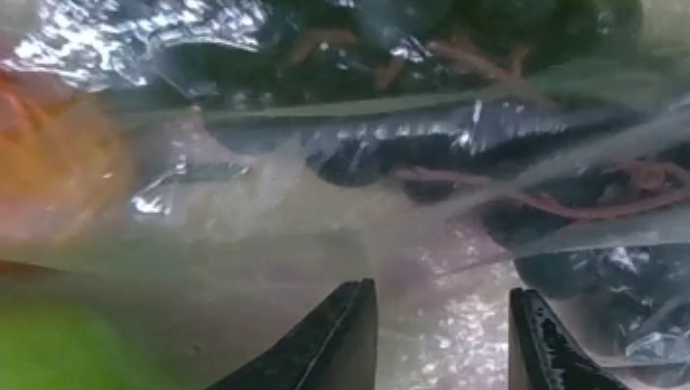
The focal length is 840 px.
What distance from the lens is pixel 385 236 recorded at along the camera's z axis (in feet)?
0.534

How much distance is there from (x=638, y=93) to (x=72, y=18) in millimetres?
102

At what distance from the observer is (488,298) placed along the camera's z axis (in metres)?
0.168

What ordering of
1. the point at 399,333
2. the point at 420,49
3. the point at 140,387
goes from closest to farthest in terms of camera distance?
the point at 140,387
the point at 420,49
the point at 399,333

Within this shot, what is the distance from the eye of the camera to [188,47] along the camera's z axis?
0.491 ft

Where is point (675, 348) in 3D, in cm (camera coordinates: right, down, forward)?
(6.7, 3.1, 16.2)

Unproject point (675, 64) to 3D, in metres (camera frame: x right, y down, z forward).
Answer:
(0.065, -0.026, 0.155)

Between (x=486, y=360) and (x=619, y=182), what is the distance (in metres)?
0.050

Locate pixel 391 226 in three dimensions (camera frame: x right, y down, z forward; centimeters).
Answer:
(0.9, 0.6, 16.1)

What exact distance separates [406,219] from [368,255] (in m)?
0.012

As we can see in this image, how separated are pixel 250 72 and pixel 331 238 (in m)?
0.035

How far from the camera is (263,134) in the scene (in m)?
0.153

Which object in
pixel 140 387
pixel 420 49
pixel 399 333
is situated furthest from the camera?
pixel 399 333

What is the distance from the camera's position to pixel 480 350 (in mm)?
175

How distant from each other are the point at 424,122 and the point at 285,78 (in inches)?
1.02

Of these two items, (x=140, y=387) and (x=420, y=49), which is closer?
(x=140, y=387)

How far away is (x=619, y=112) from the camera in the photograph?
0.150 meters

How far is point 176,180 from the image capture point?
155 millimetres

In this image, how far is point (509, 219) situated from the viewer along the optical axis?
0.154m

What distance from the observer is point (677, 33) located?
16.1cm

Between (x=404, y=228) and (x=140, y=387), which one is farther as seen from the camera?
(x=404, y=228)

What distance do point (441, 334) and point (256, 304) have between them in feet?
0.127

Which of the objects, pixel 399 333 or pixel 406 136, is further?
pixel 399 333
